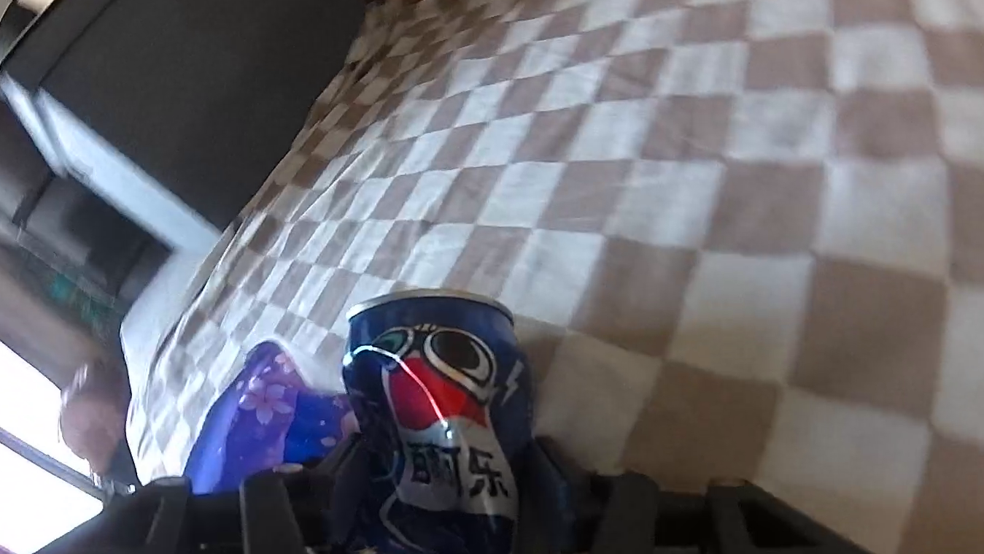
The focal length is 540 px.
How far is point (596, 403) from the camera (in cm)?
15.2
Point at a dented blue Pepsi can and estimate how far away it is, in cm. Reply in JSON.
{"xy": [439, 386], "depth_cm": 12.3}
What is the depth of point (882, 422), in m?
0.09
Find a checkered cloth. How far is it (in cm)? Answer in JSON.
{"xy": [718, 129], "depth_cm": 17.5}
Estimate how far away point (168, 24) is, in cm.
46.3
